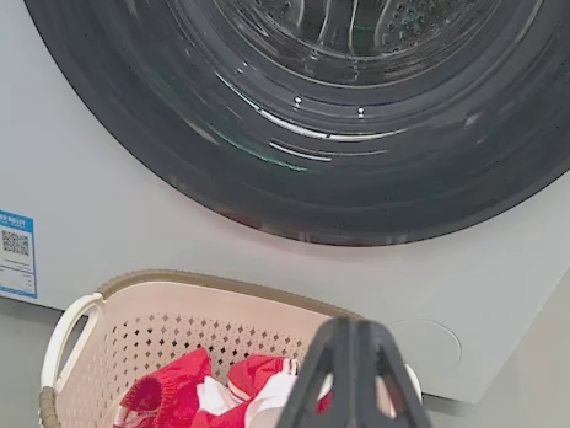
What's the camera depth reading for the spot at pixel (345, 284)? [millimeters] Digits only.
602
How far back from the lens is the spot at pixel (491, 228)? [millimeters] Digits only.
544
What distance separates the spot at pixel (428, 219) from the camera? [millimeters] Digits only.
493
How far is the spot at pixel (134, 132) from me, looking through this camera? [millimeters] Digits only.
490
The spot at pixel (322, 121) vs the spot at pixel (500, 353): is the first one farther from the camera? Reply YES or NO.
NO
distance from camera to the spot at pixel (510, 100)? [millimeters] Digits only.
450
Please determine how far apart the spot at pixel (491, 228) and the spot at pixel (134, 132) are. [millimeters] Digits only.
320
